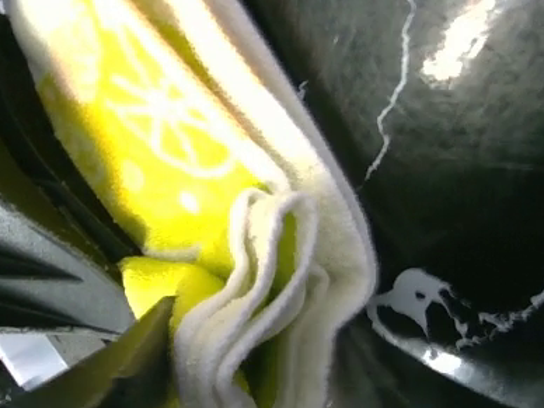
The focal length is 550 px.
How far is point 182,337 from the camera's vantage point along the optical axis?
0.13m

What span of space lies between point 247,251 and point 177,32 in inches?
2.04

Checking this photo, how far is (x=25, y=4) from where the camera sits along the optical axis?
160 millimetres

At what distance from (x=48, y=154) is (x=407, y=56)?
127 millimetres

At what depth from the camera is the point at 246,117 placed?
123 mm

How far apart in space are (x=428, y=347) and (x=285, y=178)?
5.3cm

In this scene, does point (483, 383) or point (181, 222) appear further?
point (181, 222)

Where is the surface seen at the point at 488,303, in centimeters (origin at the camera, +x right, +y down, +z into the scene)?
(4.4, 2.0, 11.1)

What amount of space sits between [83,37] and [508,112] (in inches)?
4.30

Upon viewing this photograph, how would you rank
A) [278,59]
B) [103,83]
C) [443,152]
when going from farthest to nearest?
[103,83], [278,59], [443,152]

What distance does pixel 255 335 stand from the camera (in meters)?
0.12

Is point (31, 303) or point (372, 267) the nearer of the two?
point (372, 267)

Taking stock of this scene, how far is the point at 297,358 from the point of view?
5.05 inches

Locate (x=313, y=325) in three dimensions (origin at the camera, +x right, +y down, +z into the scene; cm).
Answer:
(1.0, 2.8, 12.7)

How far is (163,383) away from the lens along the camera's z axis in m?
0.12

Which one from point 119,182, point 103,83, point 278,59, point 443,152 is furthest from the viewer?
point 119,182

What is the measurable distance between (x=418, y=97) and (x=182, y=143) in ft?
0.21

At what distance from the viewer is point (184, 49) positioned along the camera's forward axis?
0.13 m

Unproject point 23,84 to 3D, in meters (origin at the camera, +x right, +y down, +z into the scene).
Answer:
(-0.081, -0.039, 0.179)

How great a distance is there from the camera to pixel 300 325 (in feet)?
0.41

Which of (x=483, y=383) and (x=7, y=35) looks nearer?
(x=483, y=383)

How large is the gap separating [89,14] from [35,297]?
101 millimetres

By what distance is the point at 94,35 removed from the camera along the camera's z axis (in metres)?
0.14
